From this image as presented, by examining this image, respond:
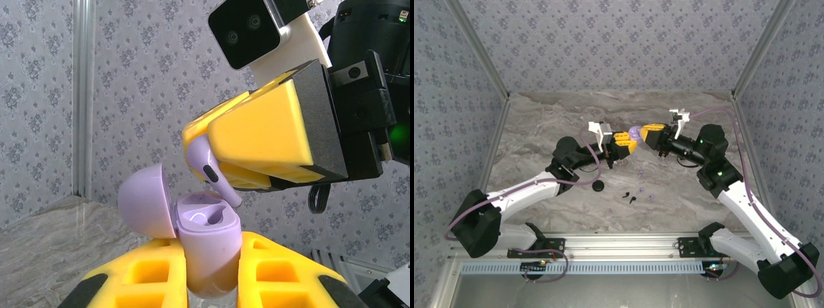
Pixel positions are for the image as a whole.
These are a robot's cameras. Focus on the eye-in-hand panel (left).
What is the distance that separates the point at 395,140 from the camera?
212 millimetres

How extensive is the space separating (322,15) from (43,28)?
654 mm

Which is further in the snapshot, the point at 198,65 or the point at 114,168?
the point at 114,168

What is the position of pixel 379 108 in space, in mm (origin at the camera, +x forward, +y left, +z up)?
(126, -87, 23)

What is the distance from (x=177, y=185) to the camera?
749 mm

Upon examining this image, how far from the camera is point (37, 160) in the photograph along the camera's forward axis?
654mm

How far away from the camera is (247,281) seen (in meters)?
0.067

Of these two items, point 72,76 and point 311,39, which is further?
point 72,76

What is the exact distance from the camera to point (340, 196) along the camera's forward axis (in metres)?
0.637

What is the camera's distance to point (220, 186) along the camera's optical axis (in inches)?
3.91

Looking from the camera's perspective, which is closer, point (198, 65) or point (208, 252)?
point (208, 252)

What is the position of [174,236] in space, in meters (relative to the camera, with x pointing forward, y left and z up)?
(0.084, 0.011, -0.027)

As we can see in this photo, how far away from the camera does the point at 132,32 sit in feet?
2.222

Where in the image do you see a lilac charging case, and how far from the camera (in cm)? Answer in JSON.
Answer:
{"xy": [206, 260], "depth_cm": 7.9}

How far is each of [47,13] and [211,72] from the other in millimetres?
420

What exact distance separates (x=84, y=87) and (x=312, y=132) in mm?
767

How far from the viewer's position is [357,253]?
0.657 metres

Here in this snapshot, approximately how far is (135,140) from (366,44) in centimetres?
65.6
